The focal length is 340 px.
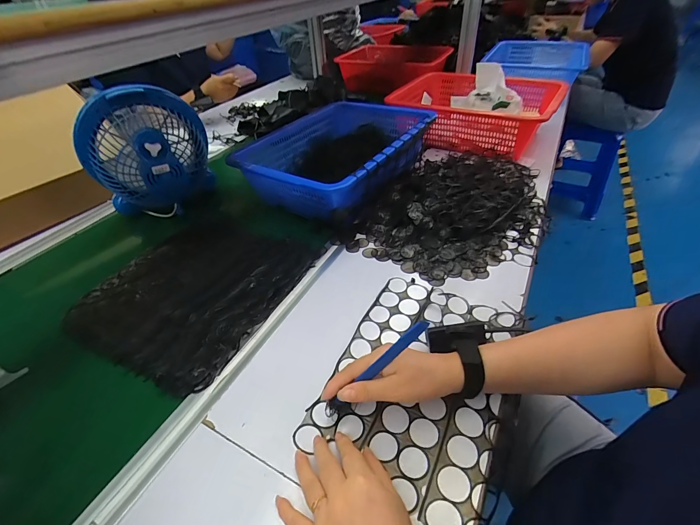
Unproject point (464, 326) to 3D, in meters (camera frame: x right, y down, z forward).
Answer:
(0.138, 0.076, 0.407)

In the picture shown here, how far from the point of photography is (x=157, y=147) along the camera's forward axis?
2.004 feet

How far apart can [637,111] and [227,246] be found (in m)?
1.833

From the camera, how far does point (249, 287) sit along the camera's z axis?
54.6 cm

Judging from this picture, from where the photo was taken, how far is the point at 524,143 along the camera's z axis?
0.768m

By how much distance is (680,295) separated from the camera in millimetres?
1399

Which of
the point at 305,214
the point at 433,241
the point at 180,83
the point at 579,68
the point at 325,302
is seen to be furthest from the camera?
the point at 180,83

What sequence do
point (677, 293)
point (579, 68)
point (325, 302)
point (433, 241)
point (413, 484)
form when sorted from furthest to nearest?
point (677, 293) > point (579, 68) > point (433, 241) > point (325, 302) > point (413, 484)

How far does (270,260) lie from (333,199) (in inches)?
6.04

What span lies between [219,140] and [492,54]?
1034 mm

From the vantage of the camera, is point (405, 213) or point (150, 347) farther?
point (405, 213)

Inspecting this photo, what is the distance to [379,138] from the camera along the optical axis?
84.1cm

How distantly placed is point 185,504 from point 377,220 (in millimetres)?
504

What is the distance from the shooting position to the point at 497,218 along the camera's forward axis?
61.8 cm

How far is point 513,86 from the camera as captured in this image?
0.903 metres

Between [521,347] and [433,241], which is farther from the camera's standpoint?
[433,241]

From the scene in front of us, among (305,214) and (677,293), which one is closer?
(305,214)

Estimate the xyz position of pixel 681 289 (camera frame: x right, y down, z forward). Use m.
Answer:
(1.387, 0.115, 1.419)

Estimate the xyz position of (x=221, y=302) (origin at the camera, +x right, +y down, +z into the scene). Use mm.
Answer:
(-199, 62, 523)

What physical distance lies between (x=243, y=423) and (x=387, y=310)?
0.237 meters

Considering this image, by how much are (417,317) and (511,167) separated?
476 mm

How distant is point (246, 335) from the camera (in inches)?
18.89

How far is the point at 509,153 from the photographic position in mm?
792
